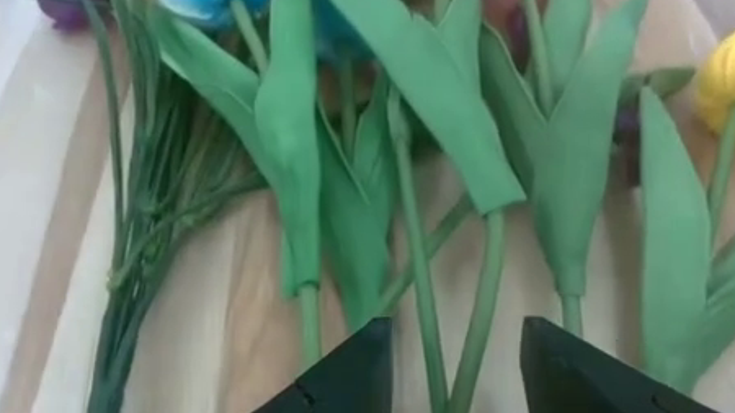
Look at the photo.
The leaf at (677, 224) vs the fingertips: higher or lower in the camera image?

The leaf at (677, 224) is higher in the camera image.

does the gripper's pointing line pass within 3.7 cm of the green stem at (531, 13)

no

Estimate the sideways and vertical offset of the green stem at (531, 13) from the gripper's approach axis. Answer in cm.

It's 2.9 cm to the right and 6.6 cm up.

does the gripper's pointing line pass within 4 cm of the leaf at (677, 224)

no

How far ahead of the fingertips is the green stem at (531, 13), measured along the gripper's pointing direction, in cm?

The green stem at (531, 13) is 8.9 cm ahead.

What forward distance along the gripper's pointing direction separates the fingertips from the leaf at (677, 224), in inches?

Approximately 1.4 in.

